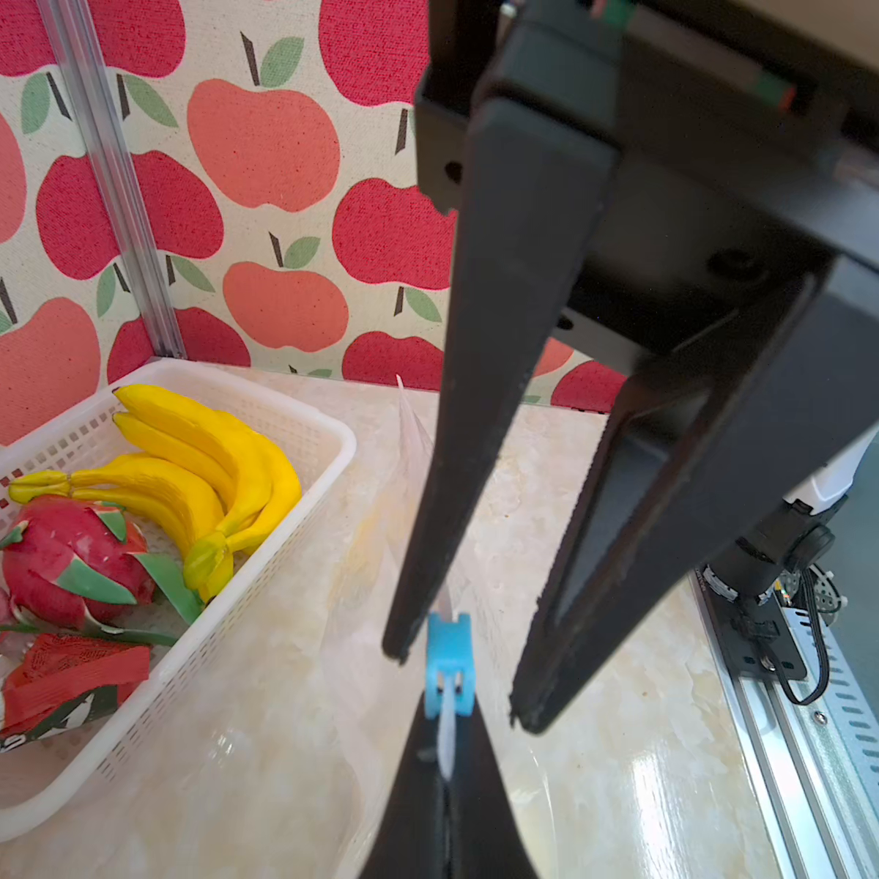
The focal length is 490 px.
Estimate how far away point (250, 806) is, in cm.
35.0
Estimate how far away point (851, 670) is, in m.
0.461
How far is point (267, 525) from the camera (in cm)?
42.6
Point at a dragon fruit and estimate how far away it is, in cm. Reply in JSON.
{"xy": [73, 572], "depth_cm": 37.4}
